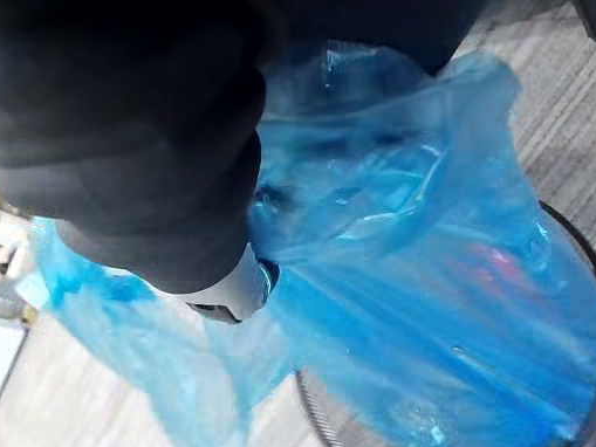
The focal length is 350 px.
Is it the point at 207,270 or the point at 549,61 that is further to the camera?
the point at 549,61

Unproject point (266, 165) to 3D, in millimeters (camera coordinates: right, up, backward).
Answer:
(-12, 22, -135)

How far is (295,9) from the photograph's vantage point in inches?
4.53

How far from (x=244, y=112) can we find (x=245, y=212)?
27mm

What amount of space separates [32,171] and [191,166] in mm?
29

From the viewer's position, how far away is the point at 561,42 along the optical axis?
23.89 inches

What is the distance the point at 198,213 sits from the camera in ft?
0.24

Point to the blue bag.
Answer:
(423, 315)

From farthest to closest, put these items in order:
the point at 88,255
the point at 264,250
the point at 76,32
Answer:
the point at 264,250, the point at 88,255, the point at 76,32

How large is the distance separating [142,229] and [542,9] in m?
0.80

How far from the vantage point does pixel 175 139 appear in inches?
2.40

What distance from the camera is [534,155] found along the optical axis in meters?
0.57

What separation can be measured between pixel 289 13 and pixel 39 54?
84 millimetres

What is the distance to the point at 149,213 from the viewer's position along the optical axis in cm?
6.9

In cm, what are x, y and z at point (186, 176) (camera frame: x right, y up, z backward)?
(-2.1, 0.9, -6.6)

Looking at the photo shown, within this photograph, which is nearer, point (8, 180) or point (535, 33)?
point (8, 180)

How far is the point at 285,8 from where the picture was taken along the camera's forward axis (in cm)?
9.4

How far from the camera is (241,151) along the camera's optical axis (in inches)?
2.99
